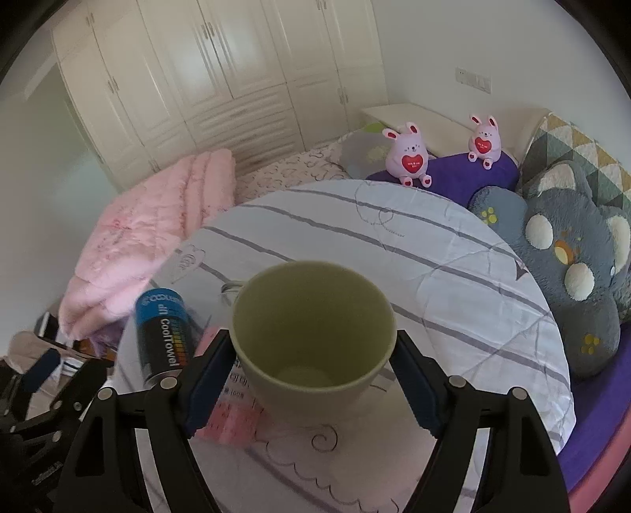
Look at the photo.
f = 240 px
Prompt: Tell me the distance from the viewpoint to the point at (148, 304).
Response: Approximately 21.4 cm.

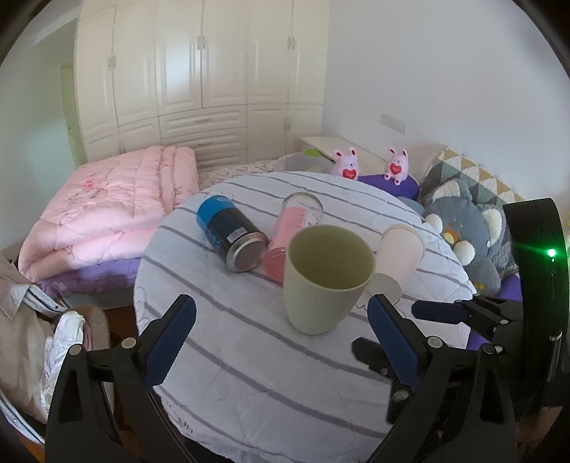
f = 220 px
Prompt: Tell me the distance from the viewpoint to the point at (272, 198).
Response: Approximately 43.5 cm.

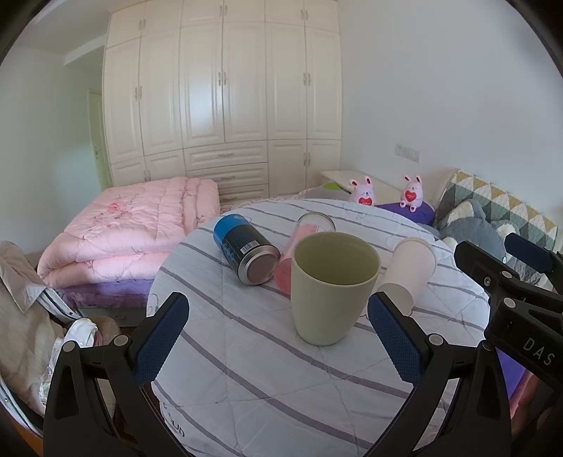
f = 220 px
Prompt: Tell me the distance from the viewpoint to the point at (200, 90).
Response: Approximately 155.0 cm.

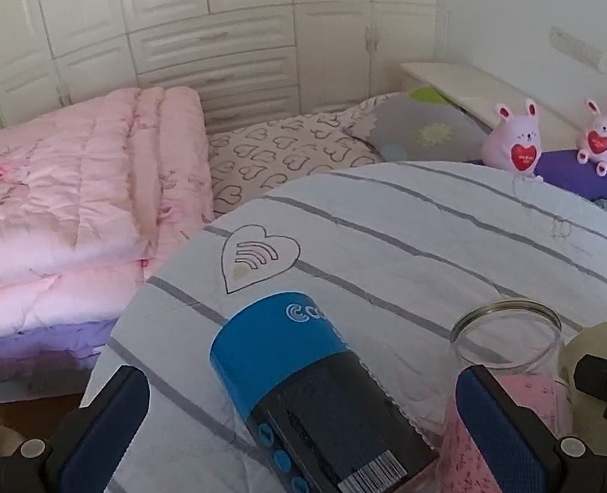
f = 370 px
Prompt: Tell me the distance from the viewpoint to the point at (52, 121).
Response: Approximately 102.9 cm.

